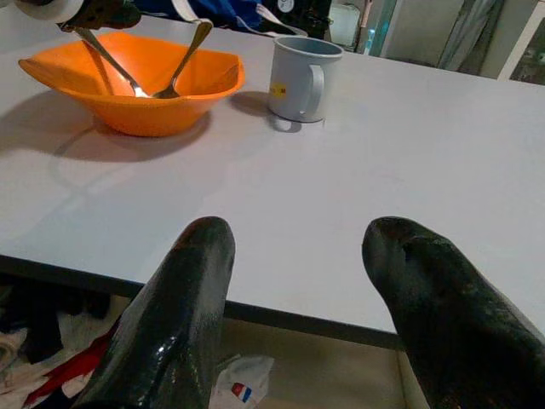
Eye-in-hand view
Is pixel [199, 220] in front of pixel [450, 305], as seen from the camera? True or false?
False.
Looking at this photo, what's the depth of pixel [192, 134]? Tell me briefly.
352 mm, roughly.
Tell me the distance from the camera to pixel [119, 72]. Answer in a sentence.
It's about 362 mm away.
I need to know: is pixel [283, 146] nearer the camera than pixel [114, 268] is? True or false?
False.
